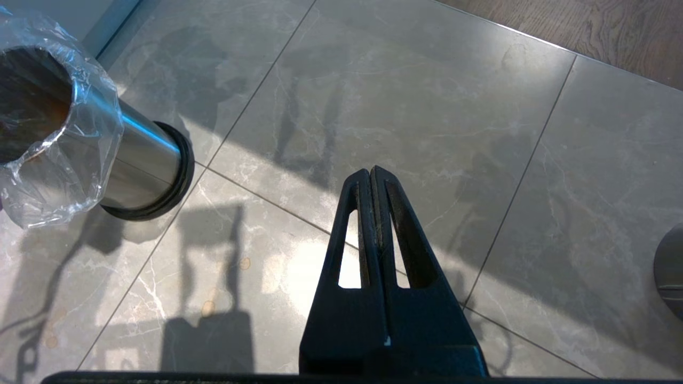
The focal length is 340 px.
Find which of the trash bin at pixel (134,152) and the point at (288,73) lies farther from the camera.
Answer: The point at (288,73) is the more distant one.
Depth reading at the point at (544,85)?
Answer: Approximately 708 mm.
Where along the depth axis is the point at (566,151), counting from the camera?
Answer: I'd say 671 mm.
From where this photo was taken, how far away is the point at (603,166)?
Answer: Maybe 660 mm.
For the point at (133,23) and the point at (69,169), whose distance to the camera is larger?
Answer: The point at (133,23) sits farther back.
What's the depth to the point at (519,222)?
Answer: 645 mm from the camera.
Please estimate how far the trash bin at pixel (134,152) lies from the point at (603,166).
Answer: 864 mm
